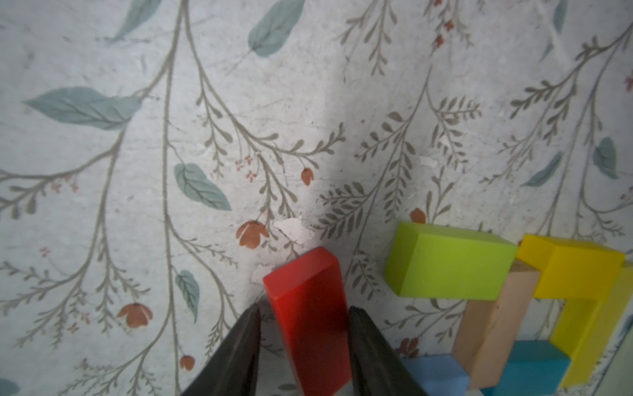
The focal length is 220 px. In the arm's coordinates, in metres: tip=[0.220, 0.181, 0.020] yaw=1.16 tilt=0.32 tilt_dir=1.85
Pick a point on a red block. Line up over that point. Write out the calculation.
Red block: at (304, 286)
Spot straight below the gripper: (308, 321)
Gap right in the picture ≈ -0.002 m
Gap up in the picture ≈ 0.020 m
Picture right, in the arm's axes = (cos(yaw), sin(yaw)) = (cos(1.16), sin(1.16)) = (0.399, 0.917)
Picture up, in the arm's axes = (-sin(yaw), cos(yaw)) = (-0.917, 0.399)
Move = gap right × picture right + gap up × picture up = -0.002 × (0.399, 0.917) + 0.020 × (-0.917, 0.399) = (-0.019, 0.006) m
New position = tip + move = (0.220, 0.181) + (-0.019, 0.006) = (0.201, 0.187) m
Distance to move = √((-0.019)² + 0.006²) = 0.01992 m
Lined up before moving (within 0.02 m)? 0.01992 < 0.02, so yes
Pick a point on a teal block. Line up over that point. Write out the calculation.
Teal block: at (537, 365)
Spot straight below the gripper: (308, 321)
Gap right in the picture ≈ 0.150 m
Gap up in the picture ≈ -0.061 m
Picture right, in the arm's axes = (cos(yaw), sin(yaw)) = (cos(1.16), sin(1.16)) = (0.399, 0.917)
Picture up, in the arm's axes = (-sin(yaw), cos(yaw)) = (-0.917, 0.399)
Move = gap right × picture right + gap up × picture up = 0.150 × (0.399, 0.917) + (-0.061) × (-0.917, 0.399) = (0.116, 0.113) m
New position = tip + move = (0.220, 0.181) + (0.116, 0.113) = (0.336, 0.294) m
Distance to move = √(0.116² + 0.113²) = 0.162 m
Lined up before moving (within 0.02 m)? 0.162 ≥ 0.02, so no
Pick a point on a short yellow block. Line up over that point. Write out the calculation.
Short yellow block: at (568, 260)
Spot straight below the gripper: (308, 321)
Gap right in the picture ≈ 0.144 m
Gap up in the picture ≈ 0.010 m
Picture right, in the arm's axes = (cos(yaw), sin(yaw)) = (cos(1.16), sin(1.16)) = (0.399, 0.917)
Picture up, in the arm's axes = (-sin(yaw), cos(yaw)) = (-0.917, 0.399)
Move = gap right × picture right + gap up × picture up = 0.144 × (0.399, 0.917) + 0.010 × (-0.917, 0.399) = (0.048, 0.136) m
New position = tip + move = (0.220, 0.181) + (0.048, 0.136) = (0.268, 0.317) m
Distance to move = √(0.048² + 0.136²) = 0.144 m
Lined up before moving (within 0.02 m)? 0.144 ≥ 0.02, so no
